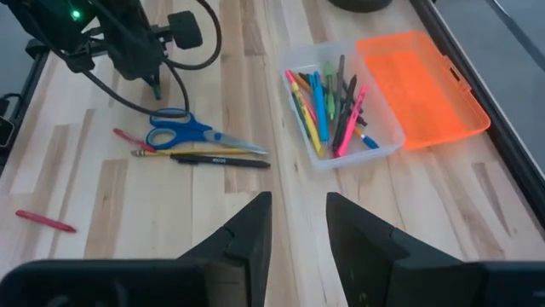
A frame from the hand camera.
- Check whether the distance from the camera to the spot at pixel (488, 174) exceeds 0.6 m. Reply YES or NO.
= NO.
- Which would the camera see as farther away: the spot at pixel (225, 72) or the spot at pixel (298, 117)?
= spot at pixel (225, 72)
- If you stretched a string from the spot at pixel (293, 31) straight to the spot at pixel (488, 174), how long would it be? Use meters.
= 0.403
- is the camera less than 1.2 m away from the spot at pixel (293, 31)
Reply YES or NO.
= YES.
